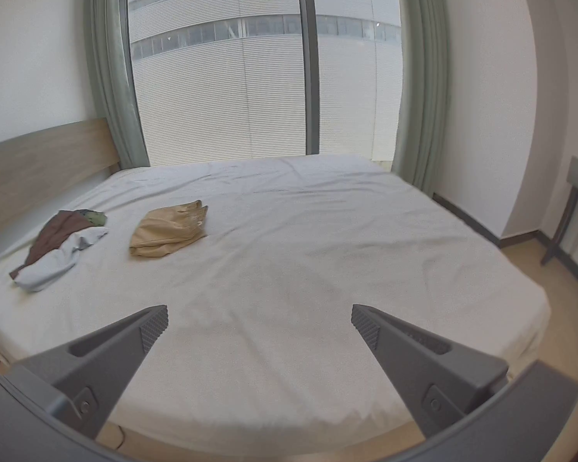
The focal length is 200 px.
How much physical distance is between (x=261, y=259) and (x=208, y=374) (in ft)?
0.927

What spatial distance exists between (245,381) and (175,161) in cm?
165.3

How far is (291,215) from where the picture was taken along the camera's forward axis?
0.677 m

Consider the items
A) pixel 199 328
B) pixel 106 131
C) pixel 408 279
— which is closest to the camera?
pixel 199 328

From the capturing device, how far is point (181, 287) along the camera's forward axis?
1.346 feet

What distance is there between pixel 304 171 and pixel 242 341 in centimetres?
93.9

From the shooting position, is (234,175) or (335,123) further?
(335,123)

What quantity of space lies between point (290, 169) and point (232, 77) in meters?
0.882

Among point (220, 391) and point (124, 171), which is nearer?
point (220, 391)

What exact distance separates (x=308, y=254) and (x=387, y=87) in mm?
1562

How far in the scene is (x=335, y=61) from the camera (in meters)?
1.146

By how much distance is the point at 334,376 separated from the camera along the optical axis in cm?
27.8

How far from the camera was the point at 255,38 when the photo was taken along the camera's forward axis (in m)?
1.048

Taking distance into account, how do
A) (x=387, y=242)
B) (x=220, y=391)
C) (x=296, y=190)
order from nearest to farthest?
(x=220, y=391) < (x=387, y=242) < (x=296, y=190)

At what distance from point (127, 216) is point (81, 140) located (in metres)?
0.915

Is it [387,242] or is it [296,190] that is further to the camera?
[296,190]

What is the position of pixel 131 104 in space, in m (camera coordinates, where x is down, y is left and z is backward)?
(-0.937, 1.164, -1.032)

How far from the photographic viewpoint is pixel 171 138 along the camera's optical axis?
132.7 centimetres

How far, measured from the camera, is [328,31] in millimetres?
1018

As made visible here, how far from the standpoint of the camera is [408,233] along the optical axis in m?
0.582

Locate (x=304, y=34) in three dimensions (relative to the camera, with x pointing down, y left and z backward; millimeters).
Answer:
(-1389, -166, -1045)

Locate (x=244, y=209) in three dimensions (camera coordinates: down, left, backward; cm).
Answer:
(-7.9, 16.4, -71.9)

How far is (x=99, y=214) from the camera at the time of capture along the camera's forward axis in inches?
23.53
